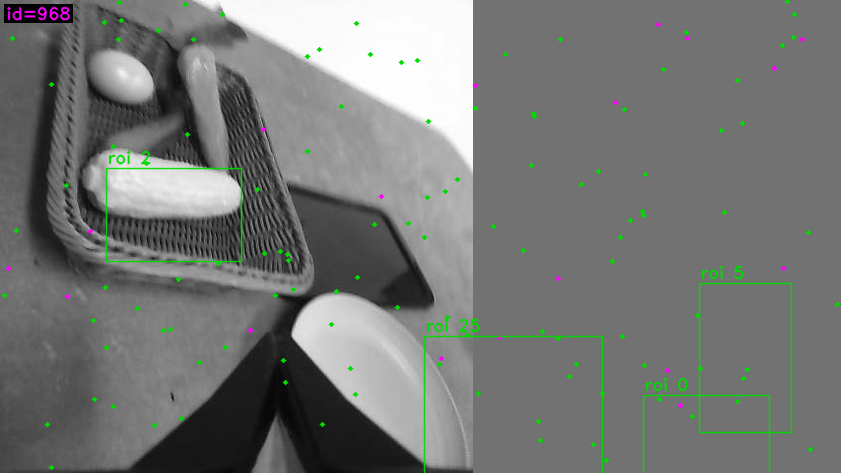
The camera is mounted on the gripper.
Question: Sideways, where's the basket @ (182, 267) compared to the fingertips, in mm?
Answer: 60 millimetres left

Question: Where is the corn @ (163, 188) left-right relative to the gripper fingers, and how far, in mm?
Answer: 84 millimetres left

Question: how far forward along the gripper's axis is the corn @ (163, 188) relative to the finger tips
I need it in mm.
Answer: 210 millimetres

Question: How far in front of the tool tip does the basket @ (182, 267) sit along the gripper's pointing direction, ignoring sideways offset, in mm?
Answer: 148 millimetres

